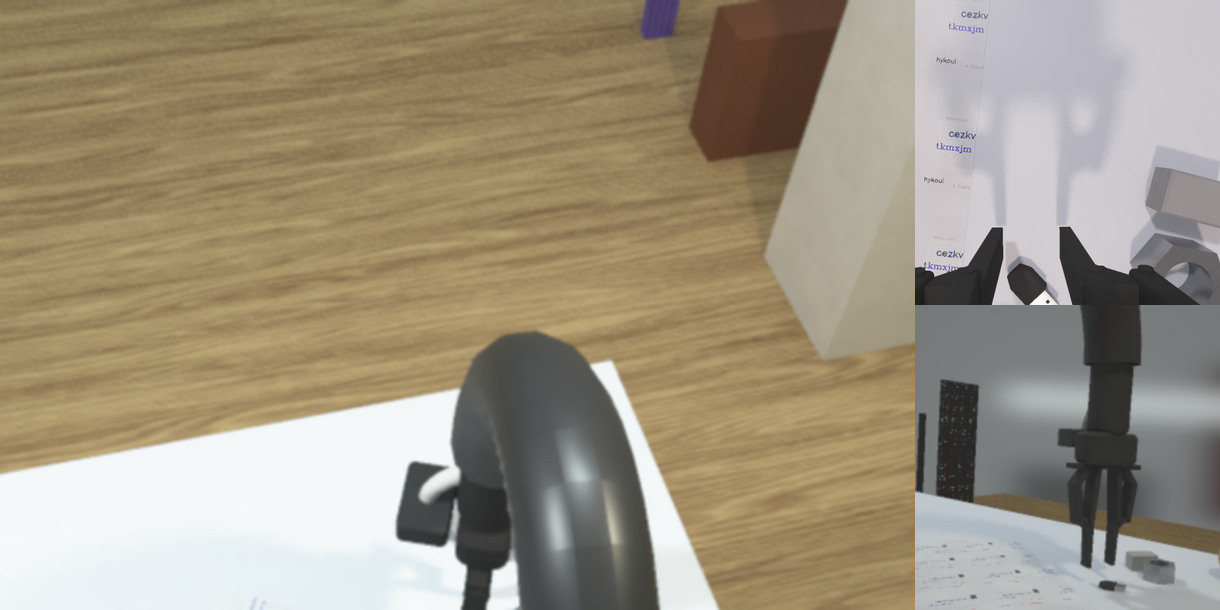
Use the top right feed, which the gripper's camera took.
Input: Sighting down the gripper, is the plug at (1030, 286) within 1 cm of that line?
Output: no
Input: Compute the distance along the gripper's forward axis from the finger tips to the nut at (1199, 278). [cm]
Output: around 0.9 cm
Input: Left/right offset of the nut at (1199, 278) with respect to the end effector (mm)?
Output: right 91 mm
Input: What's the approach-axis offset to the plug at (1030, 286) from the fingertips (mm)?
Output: around 11 mm
